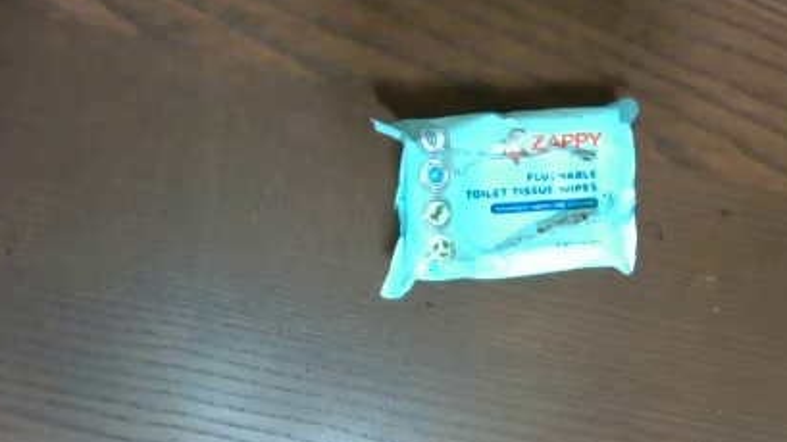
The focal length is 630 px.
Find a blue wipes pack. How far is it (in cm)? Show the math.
Location: (516, 202)
Opposite edges: (397, 209), (634, 187)
Apparent span = √((634 - 397)² + (209 - 187)²) = 238 px
Real span ≈ 10.9 cm
Depth = focal length × real span / apparent span = 630 × 10.9 / 238 = 28.9 cm
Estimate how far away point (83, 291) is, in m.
0.27
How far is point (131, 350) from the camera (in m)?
0.28
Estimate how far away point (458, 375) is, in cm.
31.6
